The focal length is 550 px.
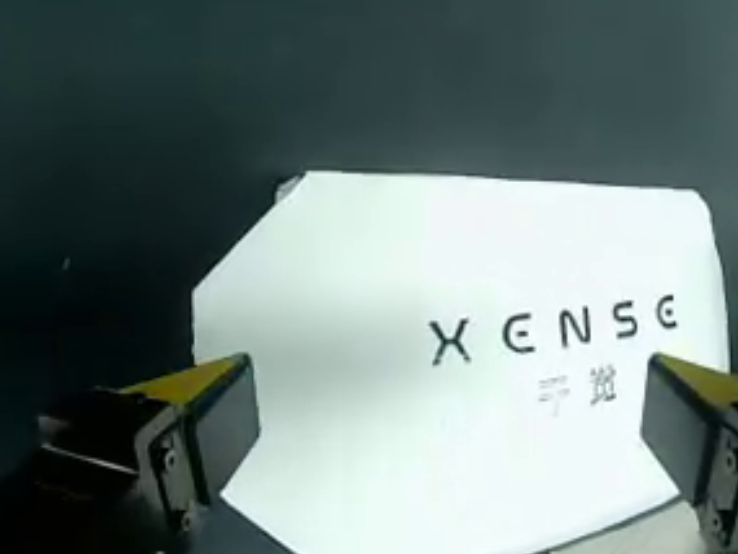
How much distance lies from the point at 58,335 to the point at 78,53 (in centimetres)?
11.1

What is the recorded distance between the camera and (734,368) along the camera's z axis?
30.6cm

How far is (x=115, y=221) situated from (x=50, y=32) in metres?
0.083

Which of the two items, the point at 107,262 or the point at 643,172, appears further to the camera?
the point at 643,172

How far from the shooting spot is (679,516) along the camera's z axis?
1.375 m

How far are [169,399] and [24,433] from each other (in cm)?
15.7

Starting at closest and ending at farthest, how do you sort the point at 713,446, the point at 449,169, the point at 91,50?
1. the point at 713,446
2. the point at 91,50
3. the point at 449,169

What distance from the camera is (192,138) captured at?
0.202 metres

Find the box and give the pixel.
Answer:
(475, 368)

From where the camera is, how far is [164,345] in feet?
0.678

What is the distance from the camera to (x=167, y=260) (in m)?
0.204

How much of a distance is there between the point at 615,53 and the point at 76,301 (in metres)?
0.288

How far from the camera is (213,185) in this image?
0.206m

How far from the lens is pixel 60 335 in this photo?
194 millimetres

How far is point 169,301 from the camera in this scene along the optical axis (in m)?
0.206

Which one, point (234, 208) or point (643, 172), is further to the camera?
point (643, 172)

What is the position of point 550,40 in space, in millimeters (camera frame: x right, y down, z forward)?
(89, -117, 243)

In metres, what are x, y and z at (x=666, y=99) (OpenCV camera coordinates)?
(0.171, -0.098, 0.268)
